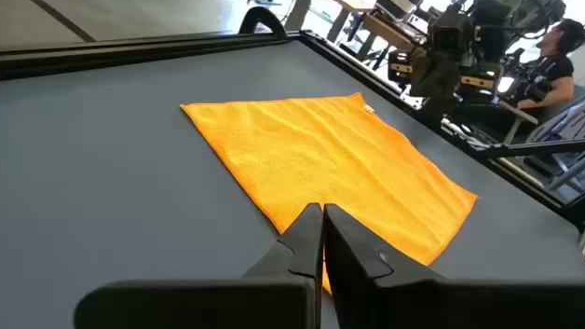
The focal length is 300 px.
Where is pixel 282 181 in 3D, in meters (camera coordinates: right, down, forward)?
(-0.010, 0.018, 0.318)

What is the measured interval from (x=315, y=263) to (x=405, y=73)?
0.555m

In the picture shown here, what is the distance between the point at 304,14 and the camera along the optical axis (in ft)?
6.757

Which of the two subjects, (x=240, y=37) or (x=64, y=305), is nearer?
(x=64, y=305)

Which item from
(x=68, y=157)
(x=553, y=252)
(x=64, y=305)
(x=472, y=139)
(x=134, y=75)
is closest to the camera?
(x=64, y=305)

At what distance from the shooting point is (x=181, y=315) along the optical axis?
3.6 cm

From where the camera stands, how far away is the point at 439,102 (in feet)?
2.265

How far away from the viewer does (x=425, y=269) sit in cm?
6.2

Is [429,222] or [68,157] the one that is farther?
[429,222]

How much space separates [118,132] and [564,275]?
646 mm

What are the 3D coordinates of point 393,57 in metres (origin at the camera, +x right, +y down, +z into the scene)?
(0.184, -0.195, 0.549)

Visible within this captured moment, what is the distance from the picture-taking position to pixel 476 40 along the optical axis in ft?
1.649

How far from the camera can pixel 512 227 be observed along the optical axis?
516mm

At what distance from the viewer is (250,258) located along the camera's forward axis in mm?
231

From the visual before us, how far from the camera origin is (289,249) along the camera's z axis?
71 mm

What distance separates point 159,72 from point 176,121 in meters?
0.099

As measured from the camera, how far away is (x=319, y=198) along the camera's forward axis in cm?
32.2

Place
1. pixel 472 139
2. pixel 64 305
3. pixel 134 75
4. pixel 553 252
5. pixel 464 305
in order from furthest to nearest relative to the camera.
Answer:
pixel 472 139
pixel 553 252
pixel 134 75
pixel 64 305
pixel 464 305

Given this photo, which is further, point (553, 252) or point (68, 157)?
point (553, 252)

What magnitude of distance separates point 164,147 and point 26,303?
0.504 feet

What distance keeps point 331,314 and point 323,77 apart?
20.47 inches

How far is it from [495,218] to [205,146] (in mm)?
494

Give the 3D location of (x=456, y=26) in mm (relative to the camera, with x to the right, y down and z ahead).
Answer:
(255, -213, 463)
